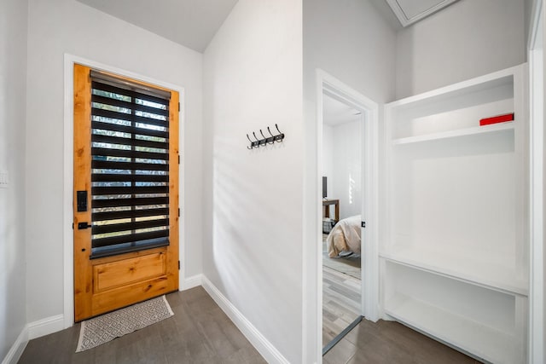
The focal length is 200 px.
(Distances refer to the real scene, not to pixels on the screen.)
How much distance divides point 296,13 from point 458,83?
143cm

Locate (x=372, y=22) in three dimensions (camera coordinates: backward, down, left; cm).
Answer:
(-186, -147, -91)

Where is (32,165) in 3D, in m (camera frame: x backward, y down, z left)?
(-1.68, -0.13, 1.99)

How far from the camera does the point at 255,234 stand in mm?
1660

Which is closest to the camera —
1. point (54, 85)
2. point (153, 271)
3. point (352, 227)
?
point (54, 85)

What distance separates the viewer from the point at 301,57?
1.25m

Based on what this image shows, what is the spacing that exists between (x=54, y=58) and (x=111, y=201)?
1333mm

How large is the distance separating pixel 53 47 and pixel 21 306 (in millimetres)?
2156

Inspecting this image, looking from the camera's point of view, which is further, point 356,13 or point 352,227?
point 352,227

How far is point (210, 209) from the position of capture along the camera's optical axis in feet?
7.88

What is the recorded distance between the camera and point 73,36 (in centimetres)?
186

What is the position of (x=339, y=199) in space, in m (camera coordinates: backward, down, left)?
(-5.82, 0.49, -1.92)

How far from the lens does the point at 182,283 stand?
7.98 ft

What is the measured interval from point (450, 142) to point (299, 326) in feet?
6.36

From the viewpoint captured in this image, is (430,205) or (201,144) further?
(201,144)

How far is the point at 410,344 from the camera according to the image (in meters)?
1.63

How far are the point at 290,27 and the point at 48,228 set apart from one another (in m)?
2.52

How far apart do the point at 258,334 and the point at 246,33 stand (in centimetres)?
251

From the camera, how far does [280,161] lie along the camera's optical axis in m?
1.43

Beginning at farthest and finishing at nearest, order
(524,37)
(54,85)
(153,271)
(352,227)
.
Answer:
(352,227) > (153,271) > (54,85) > (524,37)

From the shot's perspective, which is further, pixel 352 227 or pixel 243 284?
pixel 352 227

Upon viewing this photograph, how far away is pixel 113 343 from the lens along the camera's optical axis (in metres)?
1.64

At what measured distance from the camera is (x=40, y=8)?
172 centimetres
